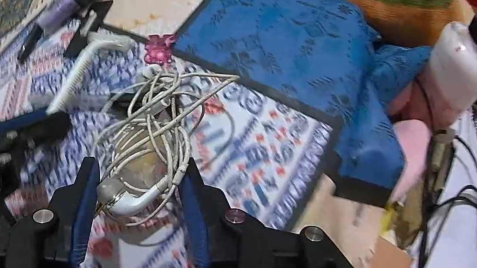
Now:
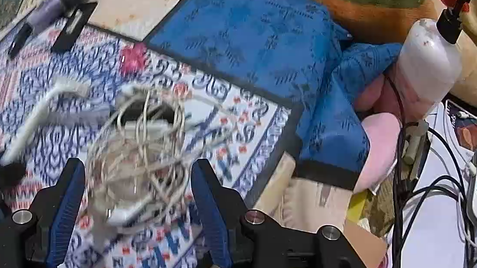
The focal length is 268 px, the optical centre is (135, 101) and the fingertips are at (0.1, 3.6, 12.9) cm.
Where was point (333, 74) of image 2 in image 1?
[368, 81]
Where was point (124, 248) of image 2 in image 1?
out of view
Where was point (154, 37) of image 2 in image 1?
[179, 40]
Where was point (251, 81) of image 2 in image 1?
[287, 92]
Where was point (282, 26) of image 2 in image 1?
[317, 28]
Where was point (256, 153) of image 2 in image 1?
[296, 176]
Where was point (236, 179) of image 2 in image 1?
[274, 205]
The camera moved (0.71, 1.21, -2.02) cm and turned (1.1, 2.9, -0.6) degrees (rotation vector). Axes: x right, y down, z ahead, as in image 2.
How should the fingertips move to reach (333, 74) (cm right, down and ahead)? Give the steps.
In image 1: (368, 81)
Lens distortion: too large to triangulate
Depth ≈ 16.7 cm
Right of the camera ≈ 15.5 cm
Down from the camera ≈ -2.1 cm
Offset = (right, down, depth) − fingertips = (15.5, -2.1, 16.7) − (0.1, 3.6, 12.9) = (15.4, -5.7, 3.8) cm
Would closing now pinch that exact spot? no
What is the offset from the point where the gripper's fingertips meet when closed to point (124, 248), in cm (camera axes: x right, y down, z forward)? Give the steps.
In image 1: out of view, so can't triangulate
Depth ≈ 13.5 cm
Right of the camera ≈ -0.6 cm
Down from the camera ≈ 8.3 cm
Offset = (right, down, depth) − fingertips = (-0.6, 8.3, 13.5) − (0.1, 3.6, 12.9) = (-0.7, 4.7, 0.6) cm
Would closing now pinch that exact spot? no
